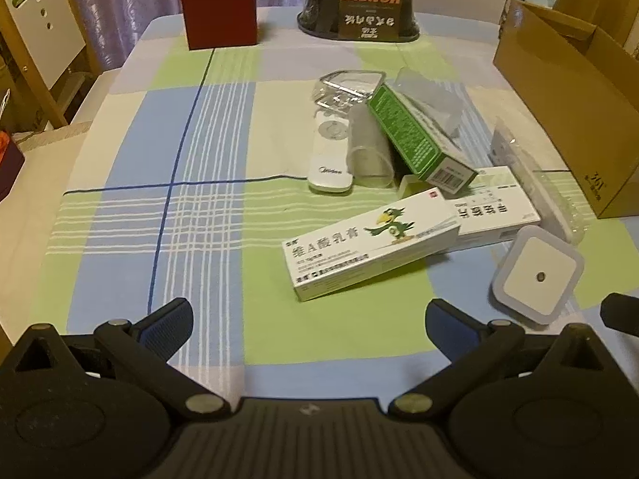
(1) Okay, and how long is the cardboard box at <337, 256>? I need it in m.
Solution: 0.124 m
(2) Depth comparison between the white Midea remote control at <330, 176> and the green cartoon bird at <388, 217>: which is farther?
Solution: The white Midea remote control
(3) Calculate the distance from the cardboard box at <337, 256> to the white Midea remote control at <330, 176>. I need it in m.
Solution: 0.096 m
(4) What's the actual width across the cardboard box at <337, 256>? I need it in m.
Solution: 0.045 m
